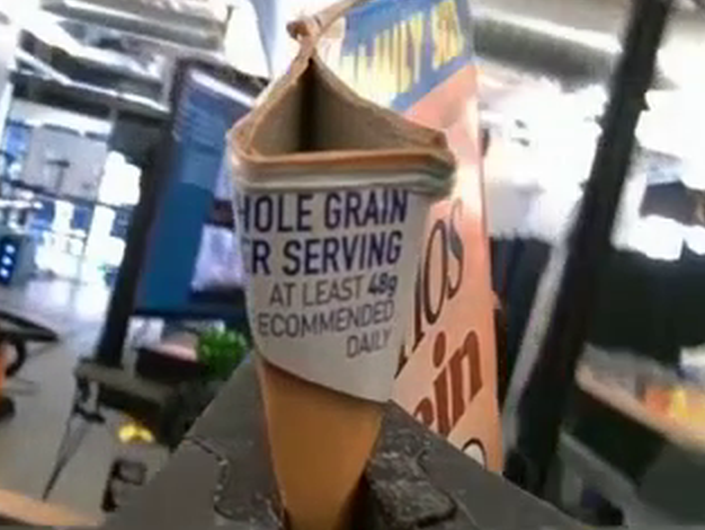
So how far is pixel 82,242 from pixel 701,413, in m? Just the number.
3.77
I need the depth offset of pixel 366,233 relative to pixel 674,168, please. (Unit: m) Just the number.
-4.75
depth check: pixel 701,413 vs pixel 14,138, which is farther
pixel 14,138
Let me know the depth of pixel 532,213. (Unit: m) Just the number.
4.95
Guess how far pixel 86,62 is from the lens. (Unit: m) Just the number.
4.89
